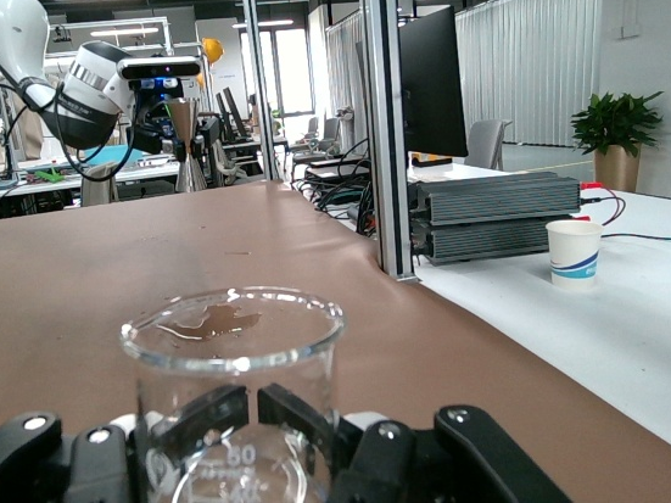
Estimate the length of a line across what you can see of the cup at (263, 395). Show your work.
True span ≈ 4.2 cm
Opposite edges: (138, 395), (331, 395)
Span in pixels = 331 − 138 = 193 px
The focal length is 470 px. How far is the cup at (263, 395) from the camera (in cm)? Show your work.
Depth = focal length × true span / span in pixels = 470 × 4.2 / 193 = 10.2 cm
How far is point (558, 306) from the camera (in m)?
0.605
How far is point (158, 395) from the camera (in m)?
0.097
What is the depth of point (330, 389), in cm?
10.7
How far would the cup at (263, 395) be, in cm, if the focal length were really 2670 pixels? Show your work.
Depth = focal length × true span / span in pixels = 2670 × 4.2 / 193 = 58.1 cm
